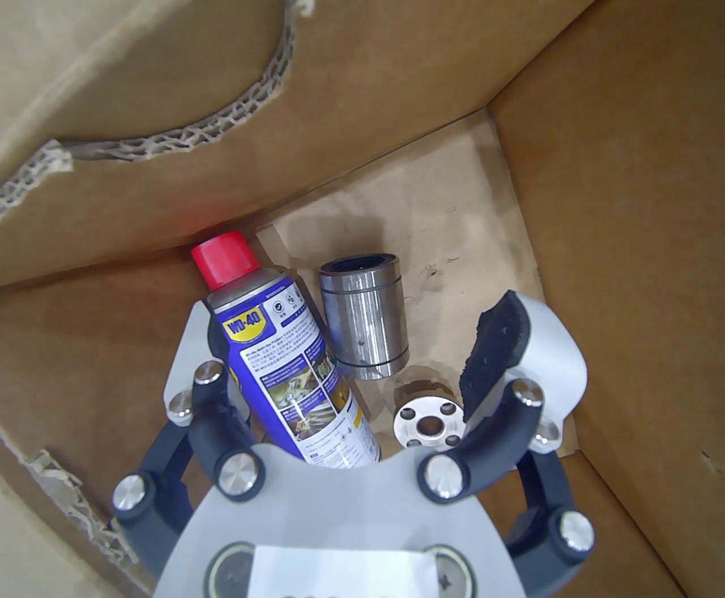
Input: What is the Euclidean distance between the steel linear bearing seen at 362,314 and the spray can seen at 282,350? A rough figure will do. Don't use digits.
Output: two inches
Input: What is the Euclidean distance between the spot at pixel 101,408 and the spot at pixel 338,390? A rough figure will do. Don't use digits.
Output: five inches
Input: What is the Euclidean distance between the spot at pixel 181,493 and the spot at pixel 362,387? A rough figure will do. Don't use digits.
Output: seven inches
Input: What is the Euclidean distance between the spot at pixel 395,263 and the spot at pixel 182,225? A rough figure will do. Don't use digits.
Output: four inches
Input: The spray can seen at 282,350 is it farther from camera than the spot at pixel 77,421?
Output: yes
Input: How far is the steel linear bearing seen at 362,314 from where the picture was taken? A rough figure will do. Don't use digits.
Output: six inches
Input: What's the z-distance of the spot at pixel 395,263 from the camera? A rough figure will do. Don't use digits.
Output: six inches
Input: Has the spot at pixel 101,408 got more than 8.1 inches of space between it and the camera?
Output: no
